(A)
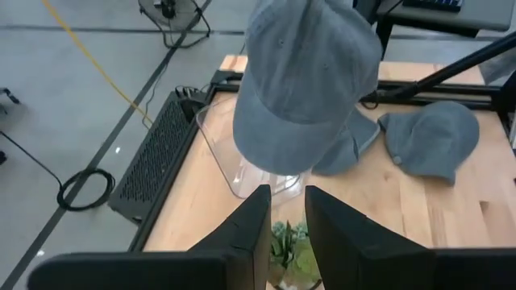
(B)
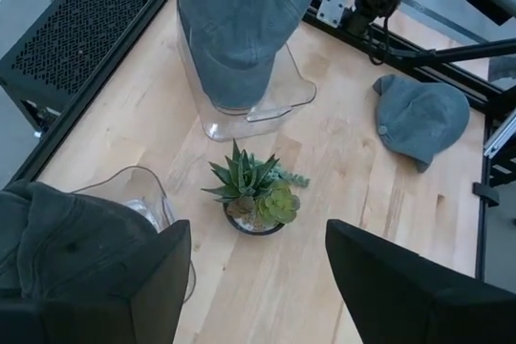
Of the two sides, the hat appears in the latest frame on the right.
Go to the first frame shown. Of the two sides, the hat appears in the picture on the right.
